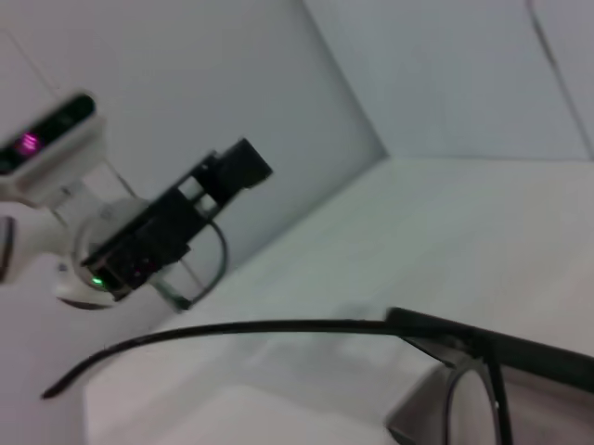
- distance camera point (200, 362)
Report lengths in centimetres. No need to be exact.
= 59
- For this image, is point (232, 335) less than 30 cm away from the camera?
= No.
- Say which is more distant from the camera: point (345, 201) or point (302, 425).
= point (345, 201)
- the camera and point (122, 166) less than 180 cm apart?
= Yes.
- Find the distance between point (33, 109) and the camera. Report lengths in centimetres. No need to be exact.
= 68
